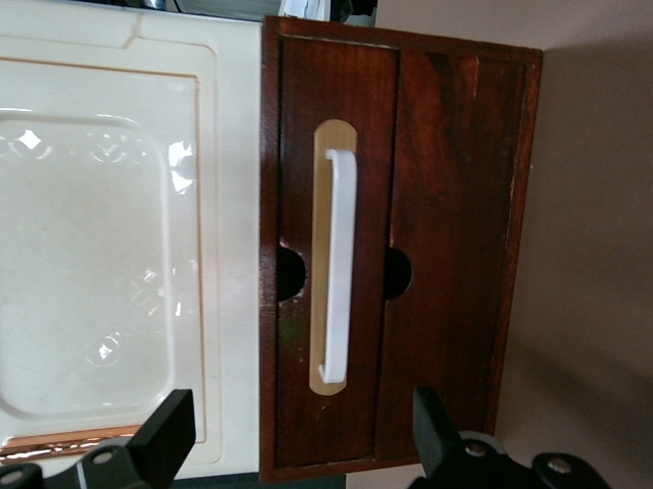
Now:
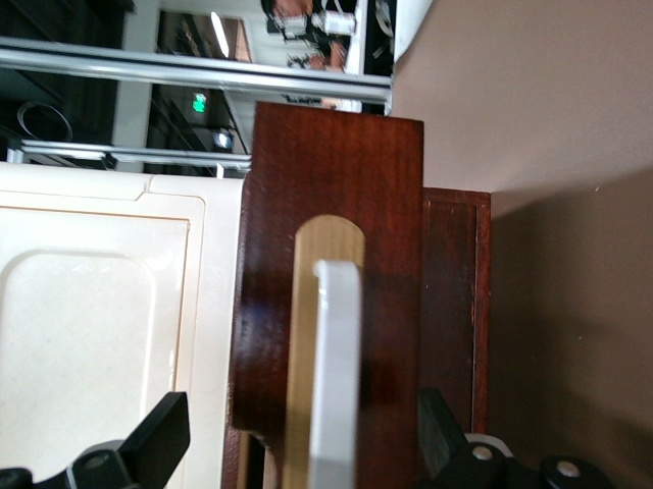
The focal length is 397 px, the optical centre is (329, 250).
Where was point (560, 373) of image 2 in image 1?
[626, 242]
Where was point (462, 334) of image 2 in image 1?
[499, 209]
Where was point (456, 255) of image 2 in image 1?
[501, 123]
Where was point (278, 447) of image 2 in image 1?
moved
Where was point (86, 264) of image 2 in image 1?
[72, 134]
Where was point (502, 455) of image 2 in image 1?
on the gripper
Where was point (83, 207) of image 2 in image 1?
[53, 55]
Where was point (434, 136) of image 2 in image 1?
out of view
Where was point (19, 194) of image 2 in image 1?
out of view
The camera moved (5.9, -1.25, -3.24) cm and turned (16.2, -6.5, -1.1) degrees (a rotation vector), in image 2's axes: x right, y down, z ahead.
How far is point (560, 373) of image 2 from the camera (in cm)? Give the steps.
In image 1: (626, 242)
Lens distortion: small
With the camera's turn undone = (626, 242) rotated by (-16.2, 6.5, 1.1) degrees = (716, 369)
Disparity in x = 716 - 560 = 156 px
Pixels from centre = 716 - 329 = 387 px
Depth = (focal length · move right - pixels from centre · move ahead) / disparity = (397 · 5.9 - 387 · (-3.24)) / 156 = (2342.3 - (-1253.88)) / 156 = 3596.18 / 156 = 23.1 cm
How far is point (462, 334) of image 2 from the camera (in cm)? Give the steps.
In image 1: (499, 209)
Lens distortion: small
With the camera's turn undone = (499, 209) rotated by (-16.2, 6.5, 1.1) degrees = (558, 327)
Disparity in x = 558 - 462 = 96 px
Pixels from centre = 558 - 329 = 229 px
Depth = (focal length · move right - pixels from centre · move ahead) / disparity = (397 · 5.9 - 229 · (-3.24)) / 96 = (2342.3 - (-741.96)) / 96 = 3084.26 / 96 = 32.1 cm
